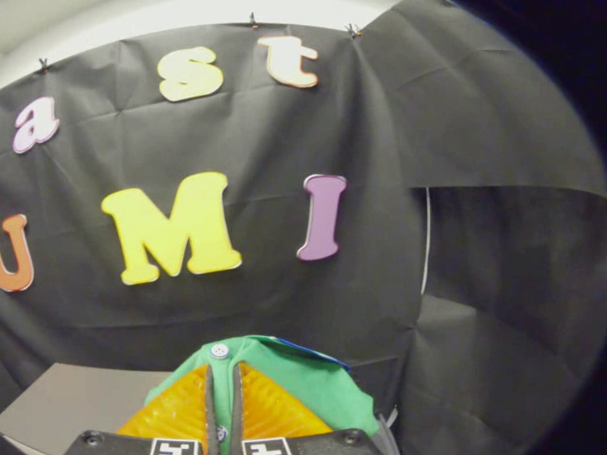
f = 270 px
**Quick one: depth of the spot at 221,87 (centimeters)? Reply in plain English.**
Seen from the camera, the spot at 221,87 lies at a depth of 66.8 cm.

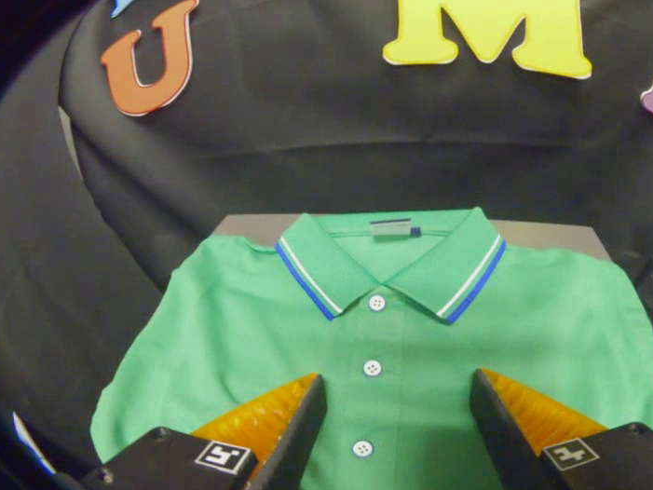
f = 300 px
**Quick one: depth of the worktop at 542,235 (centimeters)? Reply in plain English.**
Seen from the camera, the worktop at 542,235 lies at a depth of 21.1 cm.

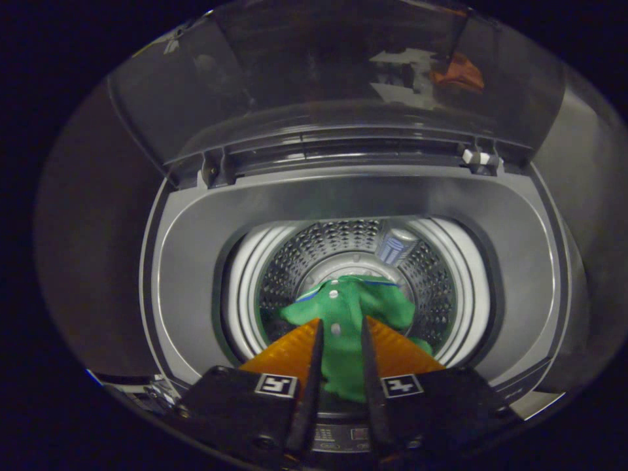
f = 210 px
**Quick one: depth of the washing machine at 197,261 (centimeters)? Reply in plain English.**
Seen from the camera, the washing machine at 197,261 lies at a depth of 18.2 cm.

